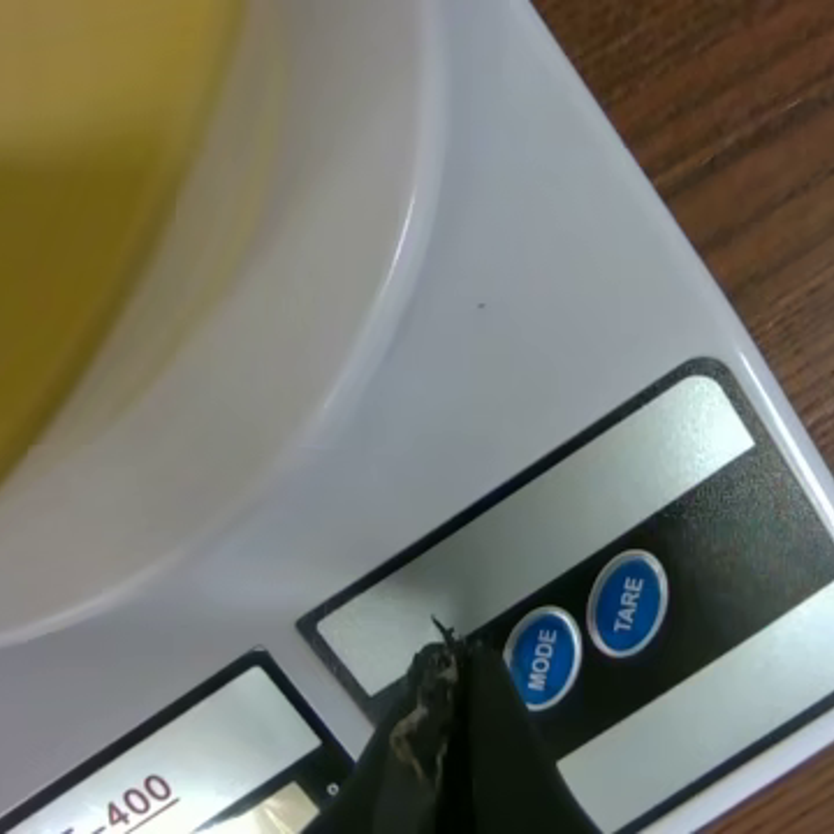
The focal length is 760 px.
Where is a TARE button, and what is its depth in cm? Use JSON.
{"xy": [624, 610], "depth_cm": 10.7}
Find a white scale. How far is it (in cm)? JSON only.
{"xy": [568, 439], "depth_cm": 10.3}
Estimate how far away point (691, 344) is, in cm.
10.3
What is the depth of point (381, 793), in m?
0.059
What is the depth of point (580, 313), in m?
0.102
